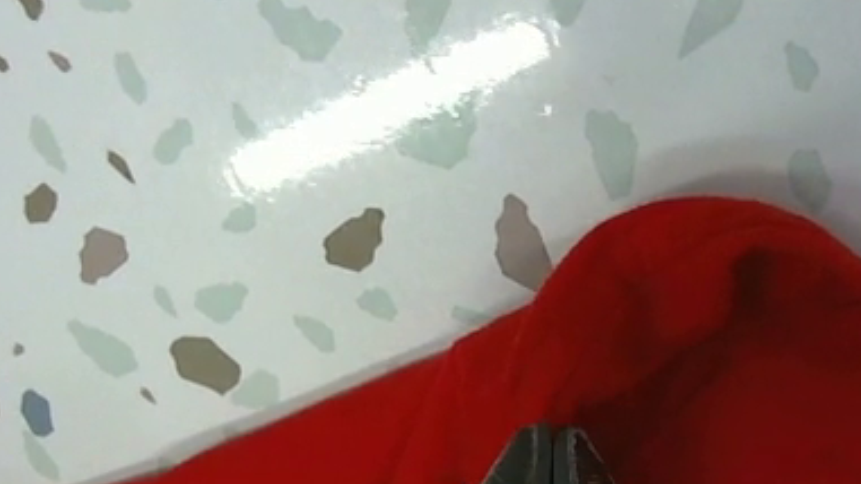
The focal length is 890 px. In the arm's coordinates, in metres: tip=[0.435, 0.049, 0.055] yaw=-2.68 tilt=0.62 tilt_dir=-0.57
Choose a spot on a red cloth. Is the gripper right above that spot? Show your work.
Red cloth: pixel (771, 394)
Spot straight below the gripper: (587, 405)
Gap right in the image ≈ 0.032 m
Gap up in the image ≈ 0.001 m
Image right, in the arm's axes = (cos(yaw), sin(yaw)) = (cos(-2.68), sin(-2.68)) = (-0.895, -0.445)
Image up, in the arm's axes = (-sin(yaw), cos(yaw)) = (0.445, -0.895)
Move = gap right × image right + gap up × image up = 0.032 × (-0.895, -0.445) + 0.001 × (0.445, -0.895) = (-0.028, -0.015) m
Target = tip + move = (0.435, 0.049) + (-0.028, -0.015) = (0.407, 0.034) m
Length of the move = √((-0.028)² + (-0.015)²) = 0.032 m
Lined up (within 0.02 m)? 0.032 ≥ 0.02, so no
